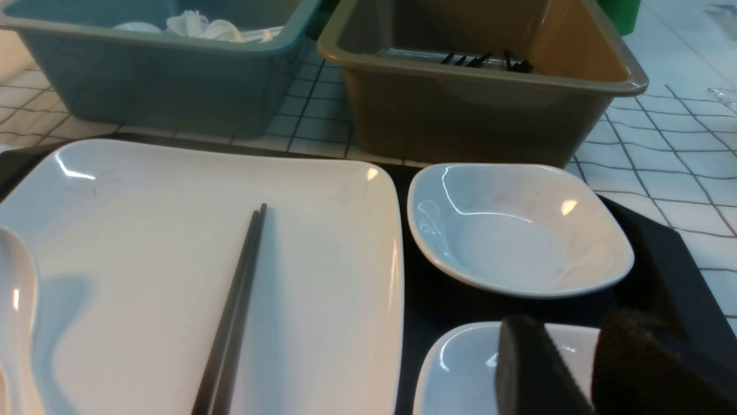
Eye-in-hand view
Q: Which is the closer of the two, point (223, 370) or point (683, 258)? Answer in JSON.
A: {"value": "point (223, 370)"}
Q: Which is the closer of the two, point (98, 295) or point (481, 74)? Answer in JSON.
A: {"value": "point (98, 295)"}
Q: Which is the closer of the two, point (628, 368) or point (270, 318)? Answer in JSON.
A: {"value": "point (628, 368)"}
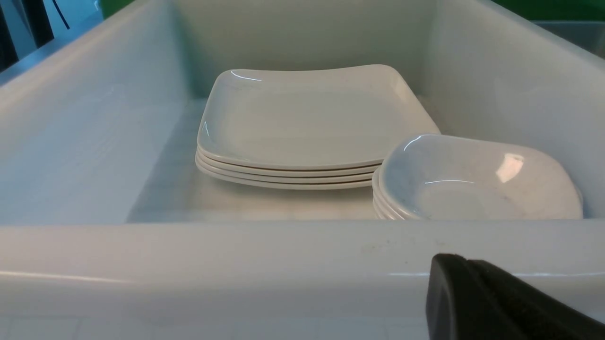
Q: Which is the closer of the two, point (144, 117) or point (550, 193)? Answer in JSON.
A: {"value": "point (550, 193)"}
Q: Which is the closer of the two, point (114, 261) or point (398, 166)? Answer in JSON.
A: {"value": "point (114, 261)"}
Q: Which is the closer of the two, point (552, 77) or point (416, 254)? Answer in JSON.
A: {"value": "point (416, 254)"}
